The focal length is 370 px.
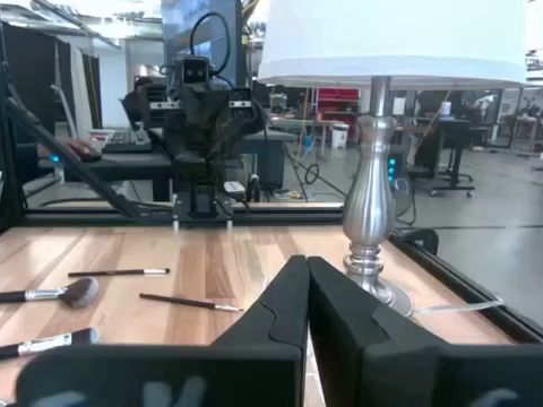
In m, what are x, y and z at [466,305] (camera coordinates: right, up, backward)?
(0.263, -0.138, -0.492)

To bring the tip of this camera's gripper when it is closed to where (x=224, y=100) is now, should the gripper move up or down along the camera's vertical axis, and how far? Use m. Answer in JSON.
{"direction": "up", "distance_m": 0.171}

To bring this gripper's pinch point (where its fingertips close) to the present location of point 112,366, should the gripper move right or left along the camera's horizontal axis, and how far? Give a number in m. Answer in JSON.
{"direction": "left", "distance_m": 0.026}

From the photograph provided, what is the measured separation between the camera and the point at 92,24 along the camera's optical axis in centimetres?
426.1

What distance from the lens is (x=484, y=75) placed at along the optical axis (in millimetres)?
266

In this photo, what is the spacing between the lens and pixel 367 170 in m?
0.40

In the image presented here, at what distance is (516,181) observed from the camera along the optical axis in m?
5.29

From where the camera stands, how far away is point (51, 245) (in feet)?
2.01

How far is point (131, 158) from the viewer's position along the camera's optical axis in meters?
1.11

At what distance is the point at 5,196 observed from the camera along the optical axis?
667 millimetres

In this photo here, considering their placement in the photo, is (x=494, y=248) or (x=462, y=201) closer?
(x=494, y=248)

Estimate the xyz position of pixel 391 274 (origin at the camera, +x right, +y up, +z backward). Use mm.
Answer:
(190, -111, -578)

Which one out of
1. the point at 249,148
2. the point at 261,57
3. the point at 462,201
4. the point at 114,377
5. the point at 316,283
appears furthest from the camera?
the point at 462,201

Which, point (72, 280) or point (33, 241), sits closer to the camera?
point (72, 280)

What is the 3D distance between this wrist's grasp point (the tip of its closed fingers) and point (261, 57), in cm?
27.3

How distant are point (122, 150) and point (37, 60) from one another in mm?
2693

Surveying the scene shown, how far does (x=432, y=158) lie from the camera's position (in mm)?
4600

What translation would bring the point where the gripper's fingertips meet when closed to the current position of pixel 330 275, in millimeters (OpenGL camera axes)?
(4, 1, 19)

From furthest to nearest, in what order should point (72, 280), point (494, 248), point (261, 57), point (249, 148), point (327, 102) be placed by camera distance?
point (327, 102) > point (494, 248) > point (249, 148) > point (72, 280) > point (261, 57)

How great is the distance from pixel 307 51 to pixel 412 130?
465.3cm

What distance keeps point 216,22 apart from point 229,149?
537 mm

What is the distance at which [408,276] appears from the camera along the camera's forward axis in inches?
22.52

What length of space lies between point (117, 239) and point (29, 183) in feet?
0.94

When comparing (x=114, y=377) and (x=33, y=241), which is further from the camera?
(x=33, y=241)

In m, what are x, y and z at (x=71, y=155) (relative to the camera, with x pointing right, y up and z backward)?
(-0.373, 0.090, -0.683)

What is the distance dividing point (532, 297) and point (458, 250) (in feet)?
2.33

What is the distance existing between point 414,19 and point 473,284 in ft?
1.34
